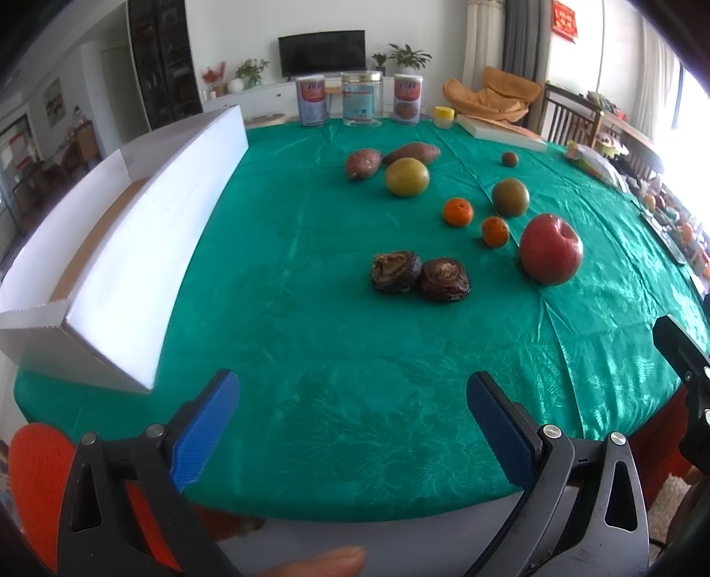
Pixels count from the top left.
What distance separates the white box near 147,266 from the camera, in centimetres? Roughly 17.7 centimetres
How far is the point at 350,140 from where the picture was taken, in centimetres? Roughly 45.1 centimetres
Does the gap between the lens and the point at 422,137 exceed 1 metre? Nope
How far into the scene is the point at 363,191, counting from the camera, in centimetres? Roughly 32.5 centimetres
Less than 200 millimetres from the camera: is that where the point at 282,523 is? Yep
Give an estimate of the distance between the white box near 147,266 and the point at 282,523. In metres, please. Roughly 0.211 metres
